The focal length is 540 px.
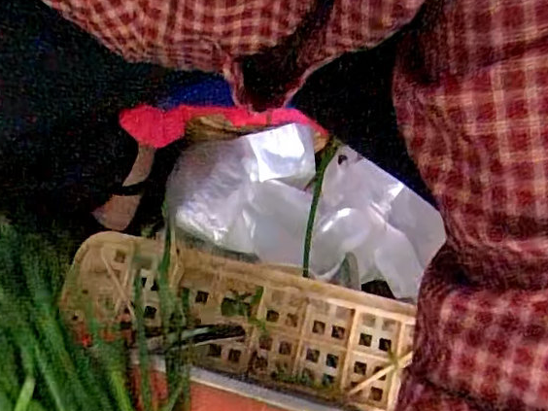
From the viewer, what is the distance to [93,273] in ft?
1.752

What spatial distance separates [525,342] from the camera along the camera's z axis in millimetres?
219

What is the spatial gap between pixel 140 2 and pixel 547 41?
7.69 inches

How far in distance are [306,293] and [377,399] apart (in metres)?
0.117

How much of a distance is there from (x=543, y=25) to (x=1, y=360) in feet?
1.259

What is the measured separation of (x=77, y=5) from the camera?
0.286 meters

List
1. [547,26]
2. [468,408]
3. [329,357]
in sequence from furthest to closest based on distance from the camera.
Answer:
[329,357]
[468,408]
[547,26]

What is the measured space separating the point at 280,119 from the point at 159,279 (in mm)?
225

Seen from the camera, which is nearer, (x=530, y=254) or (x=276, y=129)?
(x=530, y=254)

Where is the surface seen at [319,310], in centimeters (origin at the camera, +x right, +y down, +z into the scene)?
(4.4, 10.3, 53.0)

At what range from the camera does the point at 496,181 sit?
0.206 m

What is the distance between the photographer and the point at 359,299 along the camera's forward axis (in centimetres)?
53.4

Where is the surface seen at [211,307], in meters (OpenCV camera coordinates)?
(-0.063, 0.102, 0.535)

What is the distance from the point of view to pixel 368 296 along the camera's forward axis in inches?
21.32

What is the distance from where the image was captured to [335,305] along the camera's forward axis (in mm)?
529

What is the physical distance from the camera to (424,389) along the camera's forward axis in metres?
0.249

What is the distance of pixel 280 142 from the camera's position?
2.038 feet

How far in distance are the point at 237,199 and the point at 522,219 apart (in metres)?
0.378

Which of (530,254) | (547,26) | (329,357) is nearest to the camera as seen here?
(547,26)

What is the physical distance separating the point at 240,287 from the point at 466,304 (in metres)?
0.330

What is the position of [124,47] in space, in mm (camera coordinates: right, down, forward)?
(-85, -90, 307)

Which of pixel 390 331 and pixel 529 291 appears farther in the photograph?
pixel 390 331

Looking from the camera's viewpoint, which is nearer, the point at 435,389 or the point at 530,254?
the point at 530,254
